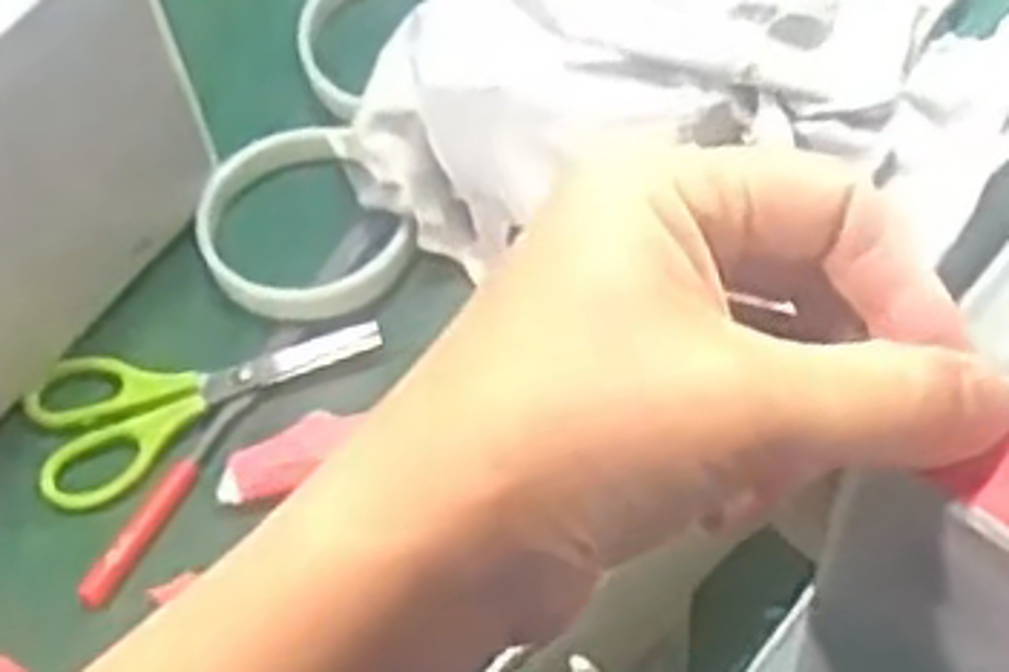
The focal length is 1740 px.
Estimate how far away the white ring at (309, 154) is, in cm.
66.7
